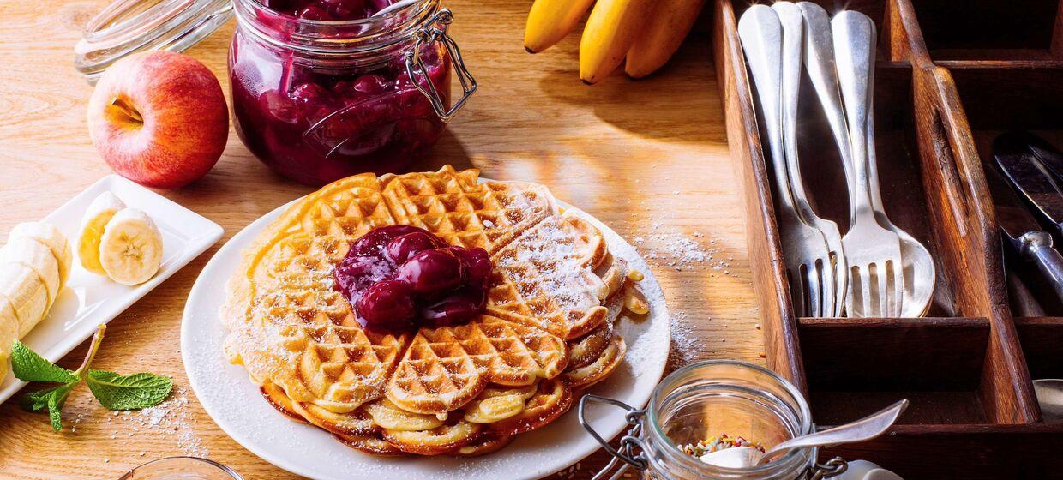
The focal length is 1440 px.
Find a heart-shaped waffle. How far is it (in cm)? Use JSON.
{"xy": [438, 360], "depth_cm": 71.7}
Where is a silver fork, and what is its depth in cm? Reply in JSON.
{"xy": [862, 223], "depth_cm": 80.3}
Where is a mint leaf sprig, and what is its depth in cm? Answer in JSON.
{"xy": [96, 381], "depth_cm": 74.6}
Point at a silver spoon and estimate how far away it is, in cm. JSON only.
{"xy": [842, 432], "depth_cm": 59.5}
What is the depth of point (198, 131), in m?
0.852
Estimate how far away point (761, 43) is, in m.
0.893
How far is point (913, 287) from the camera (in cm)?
77.1
